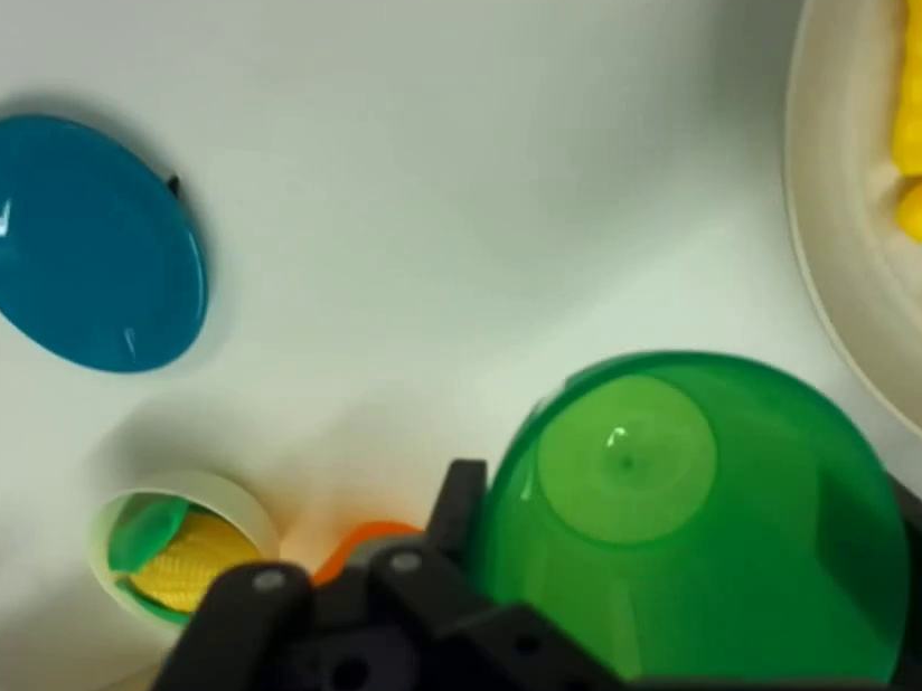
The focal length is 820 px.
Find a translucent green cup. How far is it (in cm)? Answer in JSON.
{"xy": [706, 522], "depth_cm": 16.4}
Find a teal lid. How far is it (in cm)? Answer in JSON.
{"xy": [81, 243], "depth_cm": 29.9}
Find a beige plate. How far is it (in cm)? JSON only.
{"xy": [852, 266], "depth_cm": 24.9}
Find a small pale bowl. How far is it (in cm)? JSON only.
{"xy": [231, 493], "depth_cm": 33.0}
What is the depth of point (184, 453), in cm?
35.0
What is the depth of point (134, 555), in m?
0.32
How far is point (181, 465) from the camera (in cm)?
35.4
